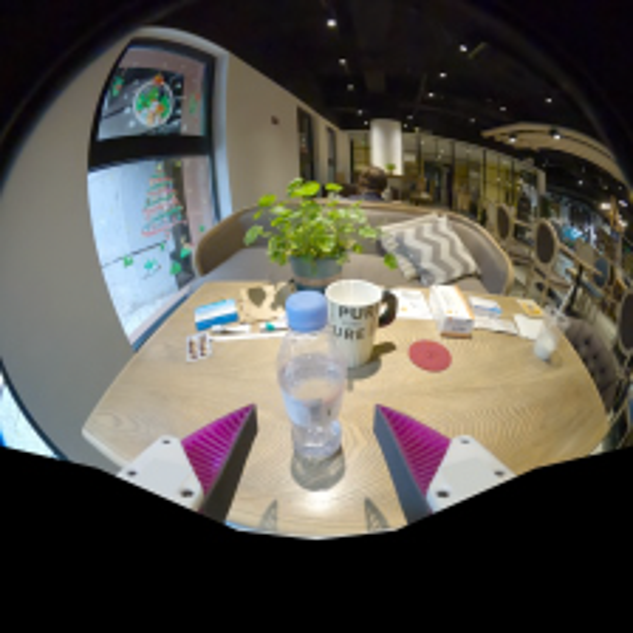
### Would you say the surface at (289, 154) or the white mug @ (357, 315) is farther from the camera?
surface at (289, 154)

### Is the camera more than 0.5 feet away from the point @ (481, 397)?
yes

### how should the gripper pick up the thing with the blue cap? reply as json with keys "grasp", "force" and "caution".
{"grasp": "close the fingers around the sides of the body", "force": "gentle", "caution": "thin plastic can crumple, so keep it upright and don't squeeze hard"}

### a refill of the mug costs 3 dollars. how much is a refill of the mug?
3 dollars

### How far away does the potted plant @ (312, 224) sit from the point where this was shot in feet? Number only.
1.8

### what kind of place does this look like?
it looks like a cafe or lounge with a sofa, chairs and ceiling spotlights.

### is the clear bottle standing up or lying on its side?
the bottle is standing upright.

